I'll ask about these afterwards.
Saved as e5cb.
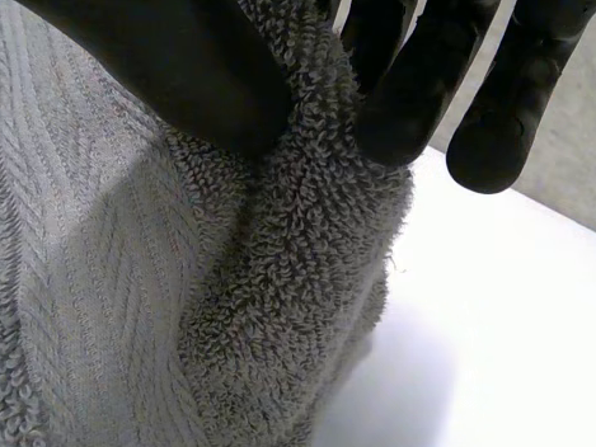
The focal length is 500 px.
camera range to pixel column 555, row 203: 60 cm.
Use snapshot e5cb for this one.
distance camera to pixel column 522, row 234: 53 cm.
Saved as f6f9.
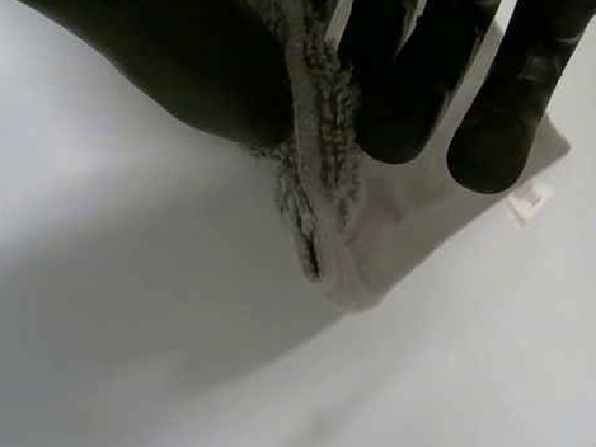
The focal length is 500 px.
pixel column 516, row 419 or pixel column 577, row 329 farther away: Pixel column 577, row 329.
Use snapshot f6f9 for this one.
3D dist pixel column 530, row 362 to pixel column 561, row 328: 4 cm.
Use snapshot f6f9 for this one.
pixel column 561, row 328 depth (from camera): 33 cm.
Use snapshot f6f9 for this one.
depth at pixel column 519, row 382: 30 cm.
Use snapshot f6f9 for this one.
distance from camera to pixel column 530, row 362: 31 cm.
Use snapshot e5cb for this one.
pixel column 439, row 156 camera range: 63 cm.
